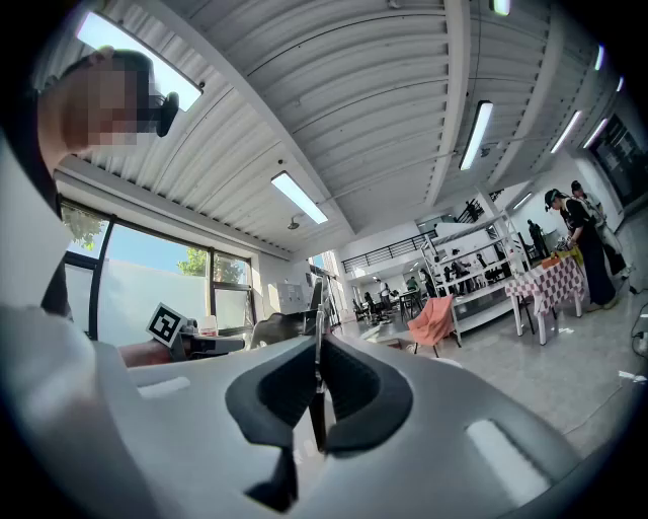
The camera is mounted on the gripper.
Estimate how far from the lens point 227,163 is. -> around 1.39 metres
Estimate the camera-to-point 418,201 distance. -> around 3.00 metres
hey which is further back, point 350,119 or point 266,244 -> point 266,244
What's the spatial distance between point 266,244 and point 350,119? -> around 2.85 metres
